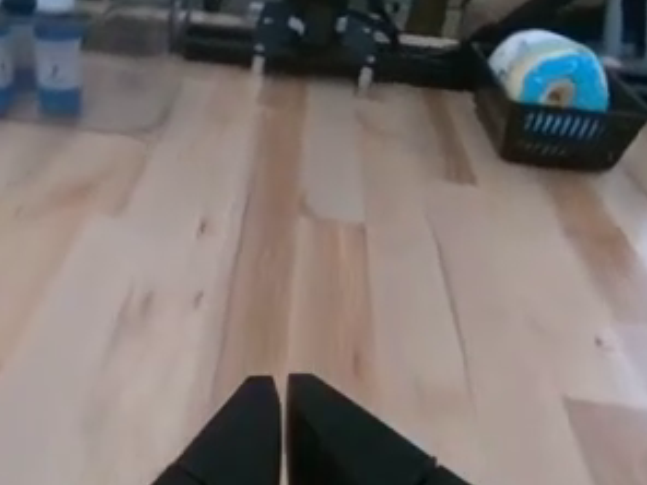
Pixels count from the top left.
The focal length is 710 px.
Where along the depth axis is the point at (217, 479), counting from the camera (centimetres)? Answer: 7 centimetres from the camera.
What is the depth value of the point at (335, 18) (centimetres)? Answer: 72 centimetres, roughly.
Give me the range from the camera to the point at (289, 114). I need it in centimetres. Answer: I'd estimate 63 centimetres.
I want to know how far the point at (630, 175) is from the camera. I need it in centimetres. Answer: Roughly 61 centimetres from the viewpoint.
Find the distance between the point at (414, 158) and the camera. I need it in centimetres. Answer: I'd estimate 58 centimetres.
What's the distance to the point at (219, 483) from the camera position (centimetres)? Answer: It's 7 centimetres away.
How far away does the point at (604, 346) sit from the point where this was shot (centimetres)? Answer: 40 centimetres.
